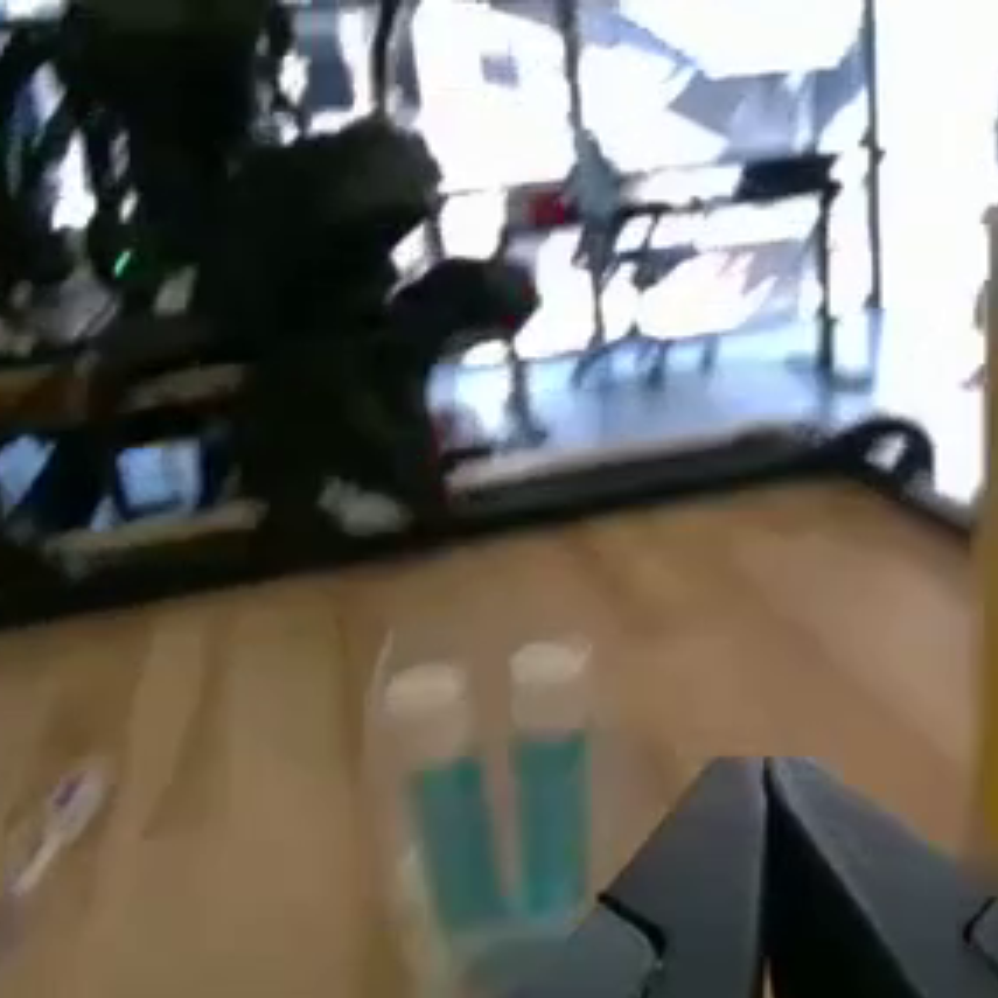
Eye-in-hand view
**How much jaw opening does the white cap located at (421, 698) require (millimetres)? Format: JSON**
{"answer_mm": 24}

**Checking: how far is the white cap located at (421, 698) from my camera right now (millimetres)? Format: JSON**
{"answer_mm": 320}

